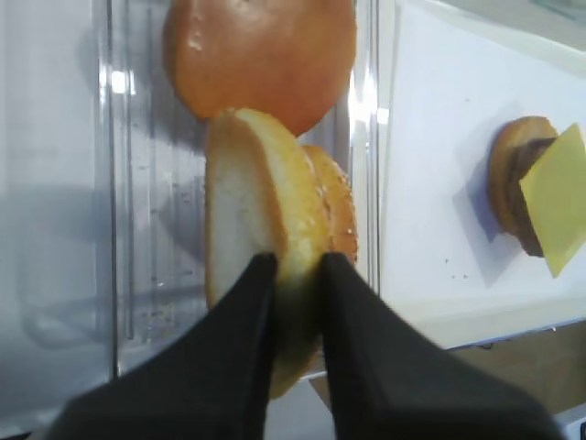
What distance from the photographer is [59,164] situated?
0.671 feet

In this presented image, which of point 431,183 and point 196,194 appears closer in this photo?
point 196,194

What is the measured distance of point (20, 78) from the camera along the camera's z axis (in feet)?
0.645

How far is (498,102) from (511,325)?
7.00 inches

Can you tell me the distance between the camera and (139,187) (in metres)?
0.222

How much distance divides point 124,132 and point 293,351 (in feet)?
0.502

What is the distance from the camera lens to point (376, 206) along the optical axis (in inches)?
11.91

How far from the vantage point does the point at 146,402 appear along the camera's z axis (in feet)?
0.177

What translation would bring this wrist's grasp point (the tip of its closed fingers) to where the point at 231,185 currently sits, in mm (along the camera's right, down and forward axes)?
(-20, -32, 11)

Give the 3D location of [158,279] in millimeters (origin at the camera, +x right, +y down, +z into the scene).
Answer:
(-68, 40, 227)

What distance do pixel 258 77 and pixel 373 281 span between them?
16.0cm

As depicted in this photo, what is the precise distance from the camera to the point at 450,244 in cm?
33.7

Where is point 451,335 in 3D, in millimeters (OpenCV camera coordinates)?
(114, 99, 328)

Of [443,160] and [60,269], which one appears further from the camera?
[443,160]

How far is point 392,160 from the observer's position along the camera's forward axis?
0.309m

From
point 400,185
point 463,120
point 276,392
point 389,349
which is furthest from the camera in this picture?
point 463,120

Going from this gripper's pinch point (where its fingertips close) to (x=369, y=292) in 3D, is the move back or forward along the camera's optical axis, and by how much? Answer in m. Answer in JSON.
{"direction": "back", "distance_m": 0.027}

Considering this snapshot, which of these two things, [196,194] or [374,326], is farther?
[196,194]

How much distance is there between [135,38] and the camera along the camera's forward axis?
220 mm

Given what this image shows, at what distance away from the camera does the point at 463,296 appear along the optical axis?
343 millimetres

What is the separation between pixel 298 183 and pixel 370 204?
0.638ft

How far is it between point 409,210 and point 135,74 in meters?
0.198

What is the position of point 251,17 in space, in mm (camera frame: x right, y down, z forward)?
(-18, -77, 193)

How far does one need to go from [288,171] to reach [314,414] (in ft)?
0.697

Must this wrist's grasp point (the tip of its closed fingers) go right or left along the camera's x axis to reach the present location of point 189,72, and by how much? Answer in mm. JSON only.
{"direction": "left", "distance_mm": 46}

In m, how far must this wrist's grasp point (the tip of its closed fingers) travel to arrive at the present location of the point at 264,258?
0.017

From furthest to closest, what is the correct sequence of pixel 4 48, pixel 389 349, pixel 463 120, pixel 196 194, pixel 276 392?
pixel 463 120, pixel 196 194, pixel 4 48, pixel 276 392, pixel 389 349
